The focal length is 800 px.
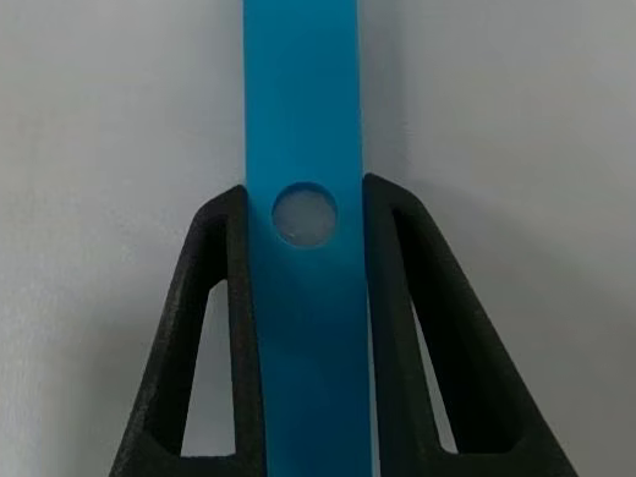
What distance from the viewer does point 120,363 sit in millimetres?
127

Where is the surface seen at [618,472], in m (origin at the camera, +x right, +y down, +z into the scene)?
(0.047, 0.037, 0.130)

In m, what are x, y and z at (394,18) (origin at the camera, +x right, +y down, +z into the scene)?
(0.012, -0.037, 0.136)

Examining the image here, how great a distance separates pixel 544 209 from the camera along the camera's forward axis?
0.439 feet

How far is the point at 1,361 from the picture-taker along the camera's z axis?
0.414ft

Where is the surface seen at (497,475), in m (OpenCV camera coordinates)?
(0.018, 0.024, 0.084)

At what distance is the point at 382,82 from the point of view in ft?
0.443

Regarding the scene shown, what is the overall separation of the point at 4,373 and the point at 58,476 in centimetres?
1.9

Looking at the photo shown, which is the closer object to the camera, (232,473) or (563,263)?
(232,473)

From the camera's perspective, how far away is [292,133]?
12.5 centimetres

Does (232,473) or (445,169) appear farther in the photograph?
(445,169)

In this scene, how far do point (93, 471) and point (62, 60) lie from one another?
0.069 m

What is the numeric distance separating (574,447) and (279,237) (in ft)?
0.188

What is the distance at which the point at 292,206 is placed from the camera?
4.99 inches

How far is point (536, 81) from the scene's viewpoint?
0.136 m

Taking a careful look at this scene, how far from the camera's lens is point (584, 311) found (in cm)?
13.2

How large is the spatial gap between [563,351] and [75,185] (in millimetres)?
84

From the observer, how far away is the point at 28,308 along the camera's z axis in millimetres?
127

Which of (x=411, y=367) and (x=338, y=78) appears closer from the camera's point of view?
(x=411, y=367)

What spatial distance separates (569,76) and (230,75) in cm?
5.6

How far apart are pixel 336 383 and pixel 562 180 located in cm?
5.0
